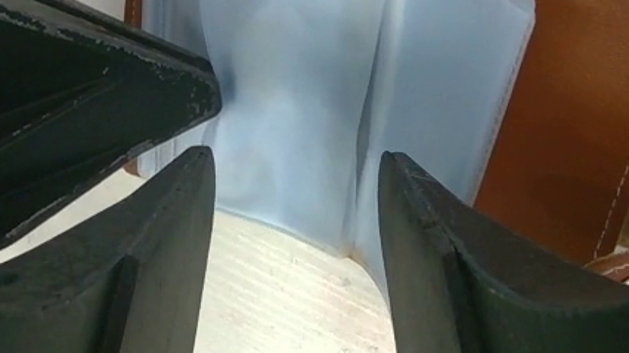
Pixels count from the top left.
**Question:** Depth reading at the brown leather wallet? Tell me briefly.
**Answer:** It's 16.6 cm away.

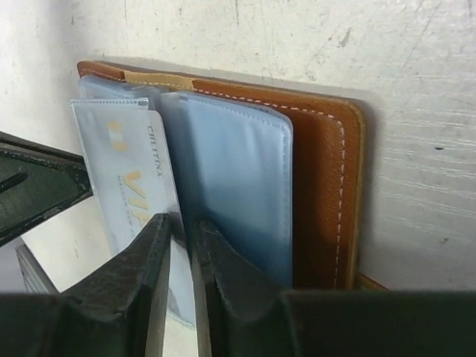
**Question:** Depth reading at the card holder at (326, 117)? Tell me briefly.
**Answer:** It's 9.2 cm away.

